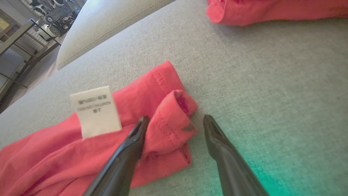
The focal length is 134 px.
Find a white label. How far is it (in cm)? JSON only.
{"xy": [94, 112], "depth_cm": 9.3}
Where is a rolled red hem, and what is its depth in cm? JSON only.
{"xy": [174, 122], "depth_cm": 8.4}
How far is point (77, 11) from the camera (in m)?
2.426
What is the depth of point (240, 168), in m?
0.064
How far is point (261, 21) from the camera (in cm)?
12.6
